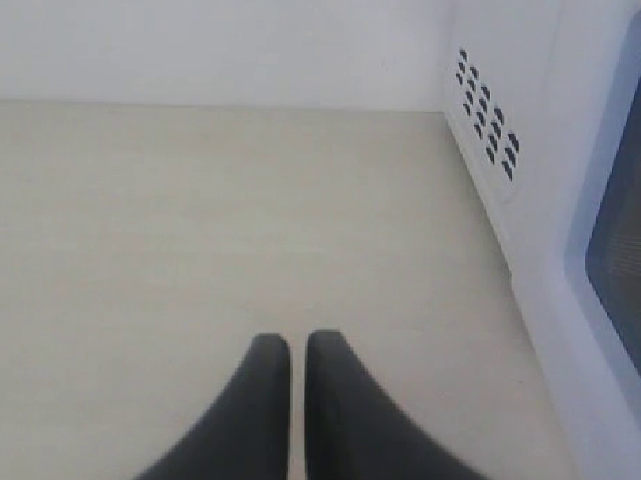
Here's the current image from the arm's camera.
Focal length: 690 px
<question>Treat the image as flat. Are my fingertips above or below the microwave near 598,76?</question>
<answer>below</answer>
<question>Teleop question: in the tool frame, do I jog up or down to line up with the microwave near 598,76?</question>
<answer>up</answer>
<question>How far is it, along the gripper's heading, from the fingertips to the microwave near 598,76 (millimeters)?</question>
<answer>200 millimeters</answer>
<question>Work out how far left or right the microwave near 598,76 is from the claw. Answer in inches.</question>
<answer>right: 5.0 inches</answer>
